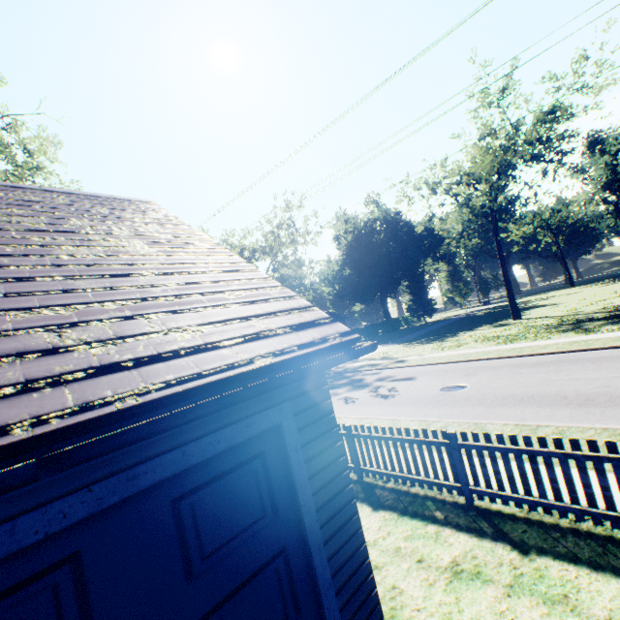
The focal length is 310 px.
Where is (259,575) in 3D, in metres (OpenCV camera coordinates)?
(-0.45, 2.33, 2.71)

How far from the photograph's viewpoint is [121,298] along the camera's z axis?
10.7 feet

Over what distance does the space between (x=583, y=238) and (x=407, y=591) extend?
9549 centimetres

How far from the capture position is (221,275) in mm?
4559

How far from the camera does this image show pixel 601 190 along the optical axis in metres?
62.0

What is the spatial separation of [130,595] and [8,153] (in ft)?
86.4

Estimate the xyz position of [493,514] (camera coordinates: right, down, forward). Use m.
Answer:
(3.05, 3.41, 5.15)

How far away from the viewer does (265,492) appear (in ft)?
9.59

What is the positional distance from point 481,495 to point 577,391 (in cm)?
646

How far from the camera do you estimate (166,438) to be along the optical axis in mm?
2410

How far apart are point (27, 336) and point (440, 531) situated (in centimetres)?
613

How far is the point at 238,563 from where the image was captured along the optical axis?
262cm

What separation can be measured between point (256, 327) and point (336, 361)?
95 centimetres

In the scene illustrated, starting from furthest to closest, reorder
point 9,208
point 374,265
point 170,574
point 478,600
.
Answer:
point 374,265 → point 9,208 → point 478,600 → point 170,574

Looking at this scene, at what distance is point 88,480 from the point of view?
6.72 feet

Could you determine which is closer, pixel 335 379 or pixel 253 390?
pixel 253 390

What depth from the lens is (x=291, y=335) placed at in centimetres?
346

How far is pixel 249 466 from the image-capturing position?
9.41ft

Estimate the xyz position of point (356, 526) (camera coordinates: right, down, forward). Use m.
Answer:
(0.54, 2.47, 3.53)

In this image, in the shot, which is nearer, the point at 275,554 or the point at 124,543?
the point at 124,543

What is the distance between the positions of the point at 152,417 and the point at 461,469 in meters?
5.52

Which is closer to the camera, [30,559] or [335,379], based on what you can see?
[30,559]

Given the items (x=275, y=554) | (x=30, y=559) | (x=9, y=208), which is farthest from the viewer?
(x=9, y=208)
